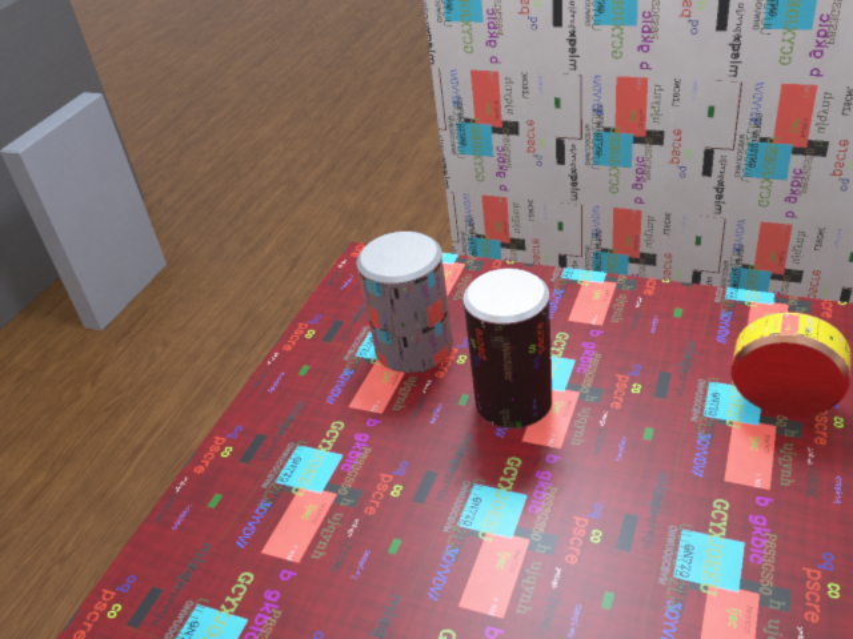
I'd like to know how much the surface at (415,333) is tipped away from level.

90 degrees

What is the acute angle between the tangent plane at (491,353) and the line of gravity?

0 degrees

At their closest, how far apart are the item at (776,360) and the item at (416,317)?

24.3 cm

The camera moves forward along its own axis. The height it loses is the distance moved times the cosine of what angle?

51 degrees

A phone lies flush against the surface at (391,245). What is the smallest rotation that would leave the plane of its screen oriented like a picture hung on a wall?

90 degrees

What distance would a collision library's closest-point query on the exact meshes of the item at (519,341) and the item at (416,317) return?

5.0 cm

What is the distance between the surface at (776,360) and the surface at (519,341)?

19.7 cm

